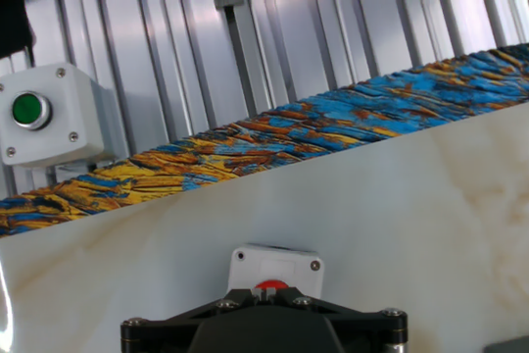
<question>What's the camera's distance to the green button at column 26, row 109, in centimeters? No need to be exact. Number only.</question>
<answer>34</answer>
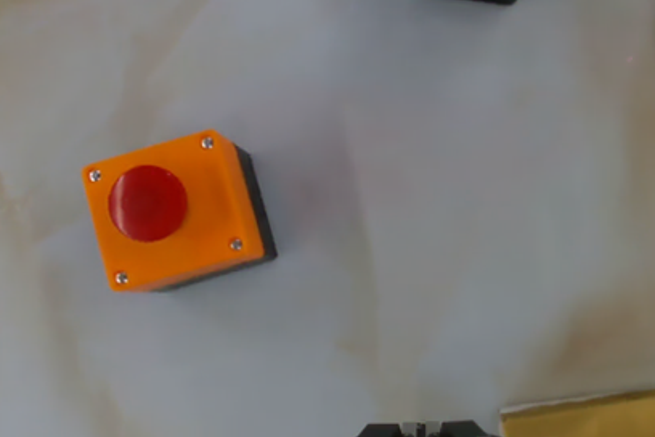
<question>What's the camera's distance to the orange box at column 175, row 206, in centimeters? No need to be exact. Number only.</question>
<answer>38</answer>
